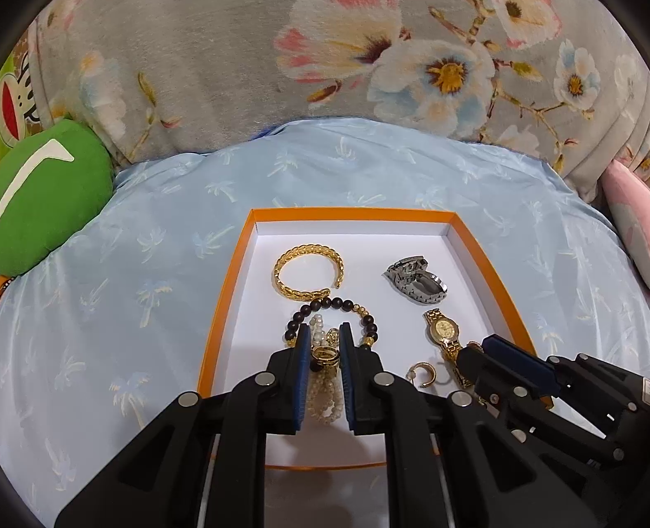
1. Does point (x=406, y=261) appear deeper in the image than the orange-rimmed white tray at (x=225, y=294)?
Yes.
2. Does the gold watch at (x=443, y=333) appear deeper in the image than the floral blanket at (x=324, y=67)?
No.
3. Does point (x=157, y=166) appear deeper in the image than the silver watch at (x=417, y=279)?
Yes.
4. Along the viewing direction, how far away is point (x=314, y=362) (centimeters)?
13.8 cm.
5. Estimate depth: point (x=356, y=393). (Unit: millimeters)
74 mm.
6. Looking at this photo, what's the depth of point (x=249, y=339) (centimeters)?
16.4 cm.
